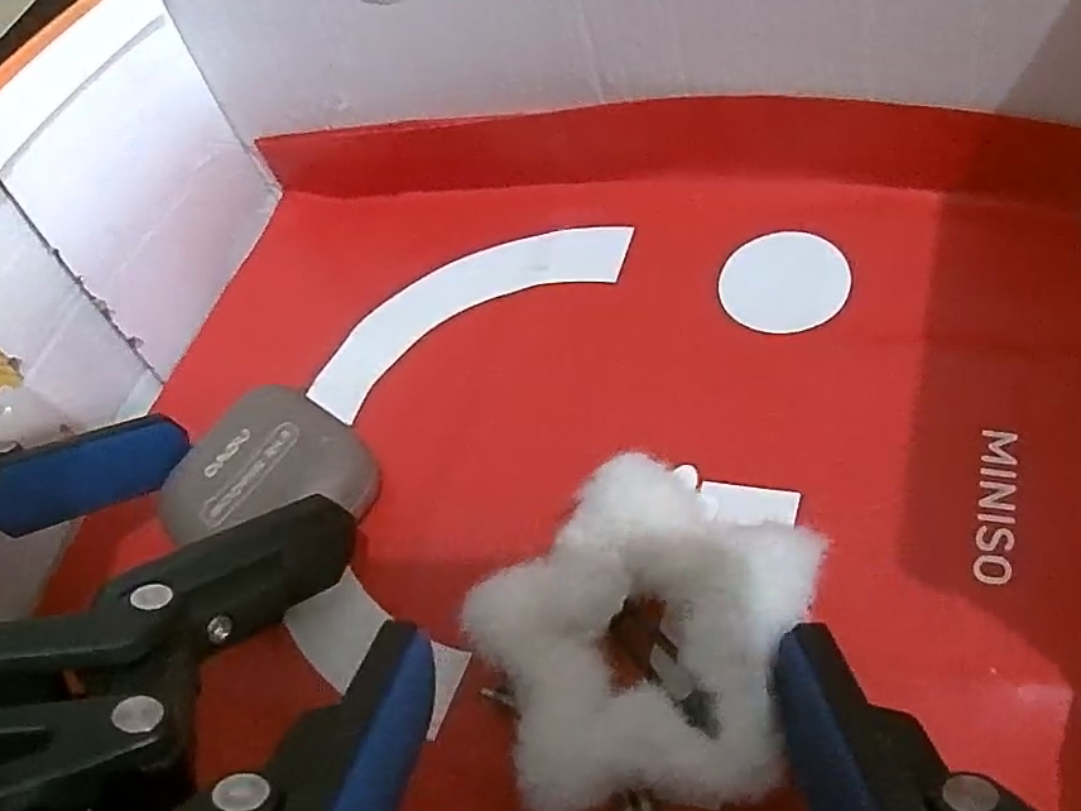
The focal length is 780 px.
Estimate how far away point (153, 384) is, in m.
0.22
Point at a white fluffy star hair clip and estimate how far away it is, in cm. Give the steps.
Location: (637, 533)
Endpoints: (602, 805), (665, 465)
Span in the image = sqrt((665 - 602)^2 + (805 - 465)^2) = 346 px
Actual span ≈ 6.0 cm
Distance = focal length * actual span / span in the image = 780 * 6.0 / 346 = 13.5 cm
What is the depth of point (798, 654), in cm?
10.6
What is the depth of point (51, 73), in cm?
15.9
